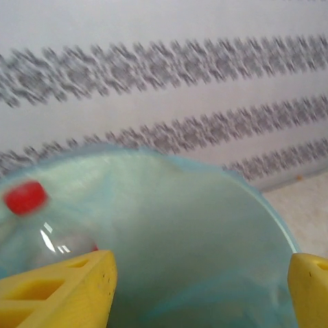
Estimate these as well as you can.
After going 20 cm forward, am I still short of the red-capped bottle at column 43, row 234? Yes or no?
no

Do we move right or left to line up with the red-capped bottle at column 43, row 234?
left

